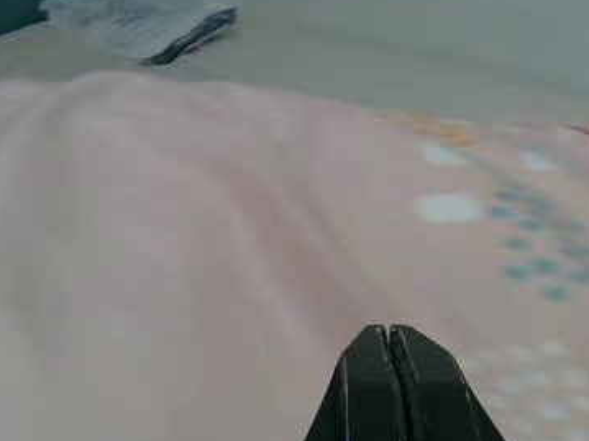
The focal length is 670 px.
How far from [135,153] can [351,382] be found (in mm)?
195

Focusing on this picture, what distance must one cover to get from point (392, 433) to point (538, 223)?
0.620ft

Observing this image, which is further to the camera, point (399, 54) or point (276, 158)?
point (399, 54)

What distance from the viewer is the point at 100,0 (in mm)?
1077

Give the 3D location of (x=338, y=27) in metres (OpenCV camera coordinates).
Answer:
(0.063, -0.271, 0.950)

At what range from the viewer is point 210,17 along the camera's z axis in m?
0.98

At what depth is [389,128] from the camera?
0.29m

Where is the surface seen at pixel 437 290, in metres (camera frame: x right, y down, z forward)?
(0.046, 0.023, 0.213)

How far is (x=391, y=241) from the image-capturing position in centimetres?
23.1

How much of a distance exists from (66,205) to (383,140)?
0.13m

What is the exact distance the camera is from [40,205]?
235 mm

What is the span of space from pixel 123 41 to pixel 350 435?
0.96 m

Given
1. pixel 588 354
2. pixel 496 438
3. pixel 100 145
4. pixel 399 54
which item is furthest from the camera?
pixel 399 54

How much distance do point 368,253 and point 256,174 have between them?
6.1 cm

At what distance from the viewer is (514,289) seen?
0.21 meters

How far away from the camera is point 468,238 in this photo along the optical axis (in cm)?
23.1

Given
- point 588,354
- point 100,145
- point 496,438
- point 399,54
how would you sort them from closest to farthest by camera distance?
point 496,438
point 588,354
point 100,145
point 399,54

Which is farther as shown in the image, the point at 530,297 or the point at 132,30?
the point at 132,30

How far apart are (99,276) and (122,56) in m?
0.79

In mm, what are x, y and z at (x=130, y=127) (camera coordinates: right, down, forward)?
(-66, -38, 277)

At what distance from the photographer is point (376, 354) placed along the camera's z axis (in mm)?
93

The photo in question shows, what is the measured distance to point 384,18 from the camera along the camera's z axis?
909 millimetres

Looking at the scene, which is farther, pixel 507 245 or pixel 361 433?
pixel 507 245
